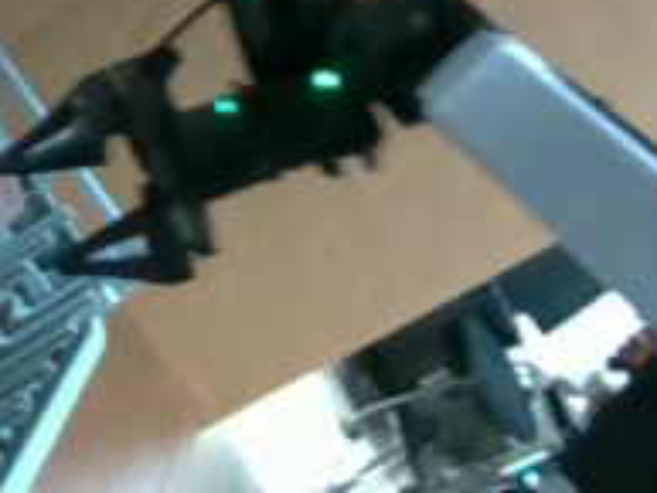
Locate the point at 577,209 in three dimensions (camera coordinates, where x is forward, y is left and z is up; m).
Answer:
(0.541, -0.107, 0.018)

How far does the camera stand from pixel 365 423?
259.5cm

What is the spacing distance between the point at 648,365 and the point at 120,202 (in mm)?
502

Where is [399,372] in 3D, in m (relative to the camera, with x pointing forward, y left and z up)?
(2.610, -0.140, -0.277)

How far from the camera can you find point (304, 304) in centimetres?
104.0

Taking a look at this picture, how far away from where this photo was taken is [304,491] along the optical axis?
8.120 feet

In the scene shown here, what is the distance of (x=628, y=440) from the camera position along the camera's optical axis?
49.2cm

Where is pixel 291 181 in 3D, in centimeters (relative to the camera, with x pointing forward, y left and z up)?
(99.3, 3.7, 5.7)

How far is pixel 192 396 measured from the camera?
1.07 meters

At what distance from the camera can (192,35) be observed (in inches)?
36.13

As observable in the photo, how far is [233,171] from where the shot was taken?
24.75 inches

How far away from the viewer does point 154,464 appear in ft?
3.07

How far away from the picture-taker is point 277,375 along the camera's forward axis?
3.506 ft
